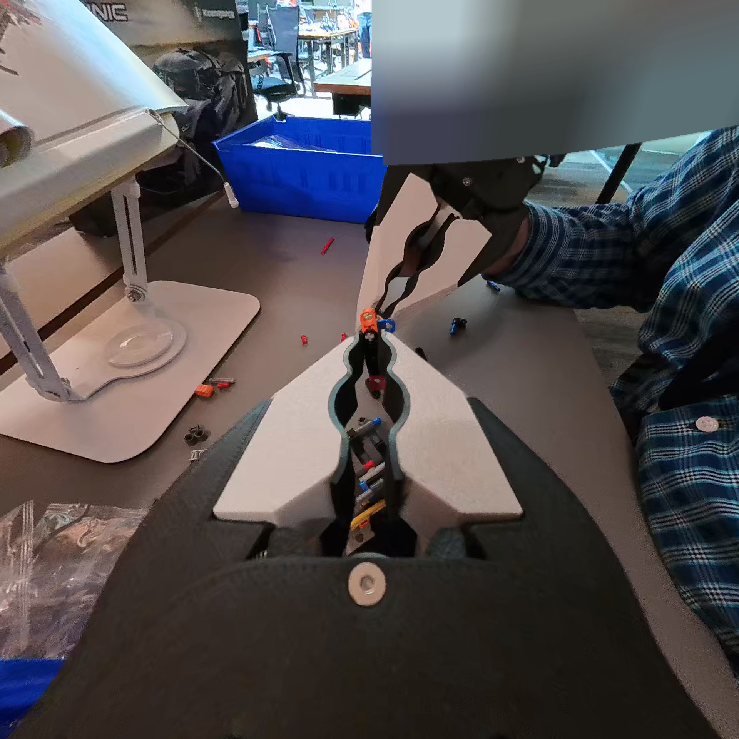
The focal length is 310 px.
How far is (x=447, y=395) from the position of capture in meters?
0.095

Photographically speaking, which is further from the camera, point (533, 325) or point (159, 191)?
point (159, 191)

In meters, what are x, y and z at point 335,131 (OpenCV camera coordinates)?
(-0.066, -0.459, 0.597)

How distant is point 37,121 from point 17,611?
28.8 centimetres

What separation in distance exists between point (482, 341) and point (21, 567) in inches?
15.61

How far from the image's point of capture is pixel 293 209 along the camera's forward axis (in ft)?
1.740

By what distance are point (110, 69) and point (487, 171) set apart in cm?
32.6

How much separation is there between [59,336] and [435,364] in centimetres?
40.6

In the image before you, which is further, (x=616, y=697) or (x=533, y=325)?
(x=533, y=325)

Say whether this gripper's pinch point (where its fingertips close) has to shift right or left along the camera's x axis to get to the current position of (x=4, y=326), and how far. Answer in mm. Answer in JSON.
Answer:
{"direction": "left", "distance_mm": 238}

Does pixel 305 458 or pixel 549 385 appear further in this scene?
pixel 549 385

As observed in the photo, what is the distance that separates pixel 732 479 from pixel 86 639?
29.6cm

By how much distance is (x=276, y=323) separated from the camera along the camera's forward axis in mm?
355

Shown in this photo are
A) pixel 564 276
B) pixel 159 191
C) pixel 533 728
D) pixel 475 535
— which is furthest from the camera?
pixel 159 191

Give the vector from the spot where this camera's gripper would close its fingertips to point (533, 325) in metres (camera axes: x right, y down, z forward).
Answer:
(0.189, -0.036, 0.206)

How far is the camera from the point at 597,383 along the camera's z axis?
301 millimetres

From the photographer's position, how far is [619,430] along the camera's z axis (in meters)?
0.267

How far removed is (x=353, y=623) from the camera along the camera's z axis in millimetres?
45

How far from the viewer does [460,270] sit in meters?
0.187

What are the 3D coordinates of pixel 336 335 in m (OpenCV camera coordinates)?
(-0.036, -0.037, 0.343)

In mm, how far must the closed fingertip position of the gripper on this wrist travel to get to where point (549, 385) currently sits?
229

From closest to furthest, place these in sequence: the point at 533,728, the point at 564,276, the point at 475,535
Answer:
1. the point at 533,728
2. the point at 475,535
3. the point at 564,276

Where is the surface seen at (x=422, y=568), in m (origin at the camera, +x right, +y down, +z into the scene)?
(0.009, 0.033, 0.051)

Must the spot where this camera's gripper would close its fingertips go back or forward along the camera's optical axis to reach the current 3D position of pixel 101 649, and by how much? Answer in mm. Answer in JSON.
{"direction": "back", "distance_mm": 106}

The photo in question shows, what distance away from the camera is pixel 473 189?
0.189m

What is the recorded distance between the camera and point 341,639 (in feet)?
0.143

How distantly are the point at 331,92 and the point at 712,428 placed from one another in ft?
5.918
